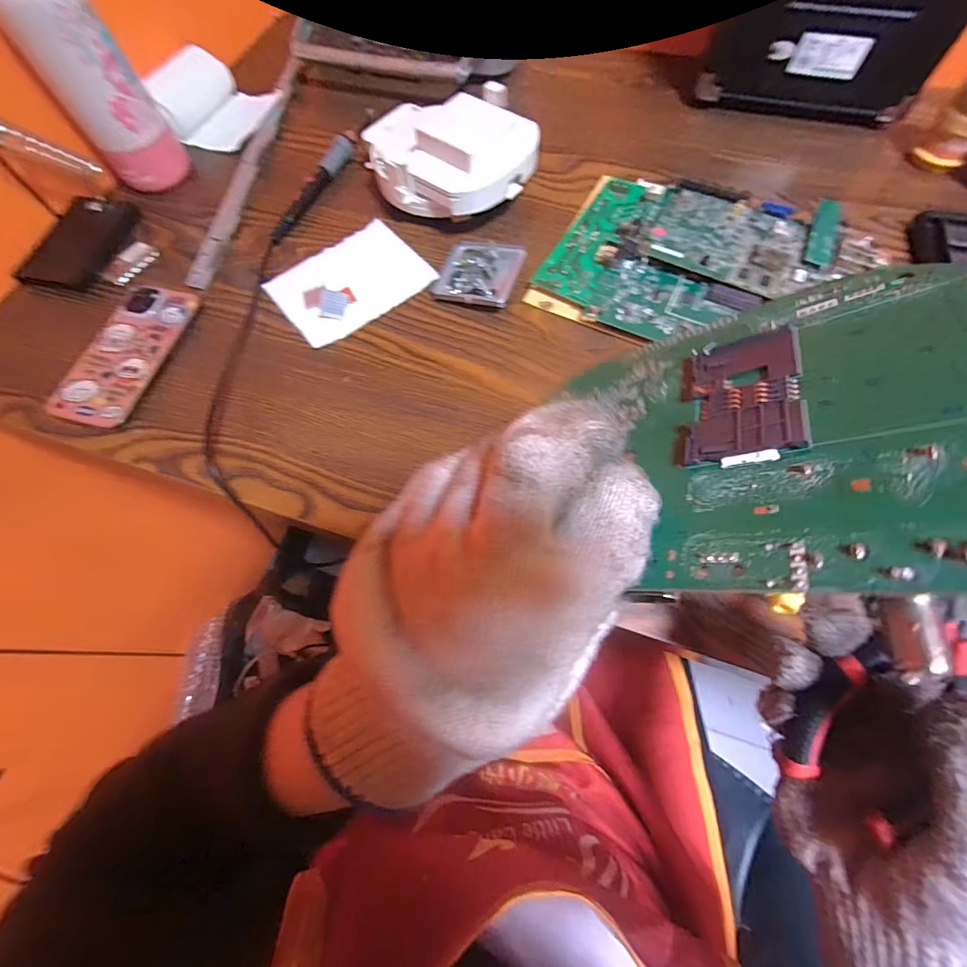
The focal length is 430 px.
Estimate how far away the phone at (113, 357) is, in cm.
36.8
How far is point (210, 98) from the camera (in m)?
0.454
